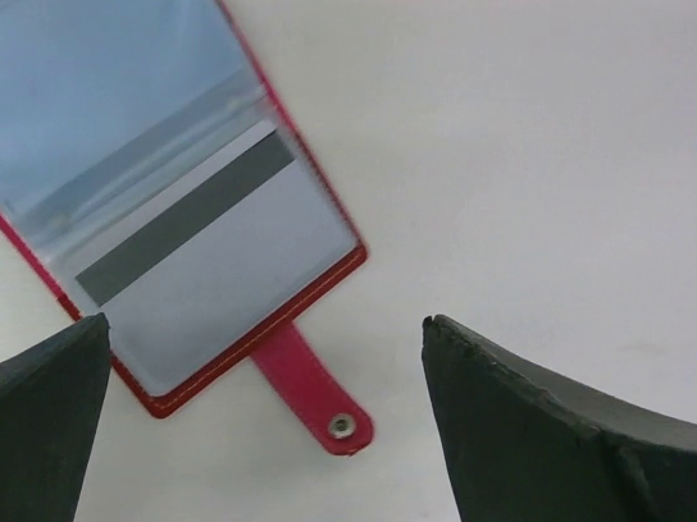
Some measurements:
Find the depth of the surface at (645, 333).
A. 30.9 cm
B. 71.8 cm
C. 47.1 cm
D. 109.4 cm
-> A
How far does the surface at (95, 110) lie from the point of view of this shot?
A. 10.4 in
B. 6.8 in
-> B
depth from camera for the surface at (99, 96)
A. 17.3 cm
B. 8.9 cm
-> A
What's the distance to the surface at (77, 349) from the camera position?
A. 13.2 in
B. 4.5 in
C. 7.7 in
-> B
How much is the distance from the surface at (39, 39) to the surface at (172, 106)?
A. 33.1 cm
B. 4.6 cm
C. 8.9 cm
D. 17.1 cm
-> B
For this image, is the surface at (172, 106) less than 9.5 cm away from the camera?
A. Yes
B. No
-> B
